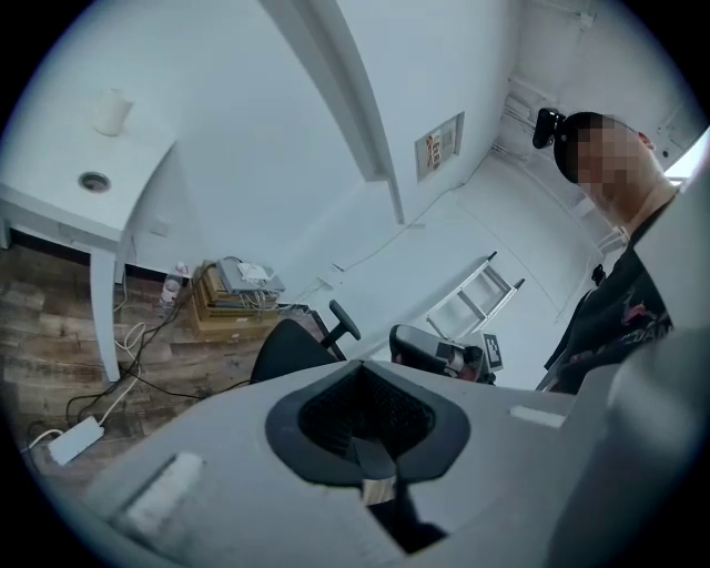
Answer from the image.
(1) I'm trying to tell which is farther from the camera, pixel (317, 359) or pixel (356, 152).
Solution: pixel (356, 152)
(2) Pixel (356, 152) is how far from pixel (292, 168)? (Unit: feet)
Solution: 1.3
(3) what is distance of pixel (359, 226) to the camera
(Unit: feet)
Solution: 4.5
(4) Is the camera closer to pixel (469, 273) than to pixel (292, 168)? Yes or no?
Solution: no
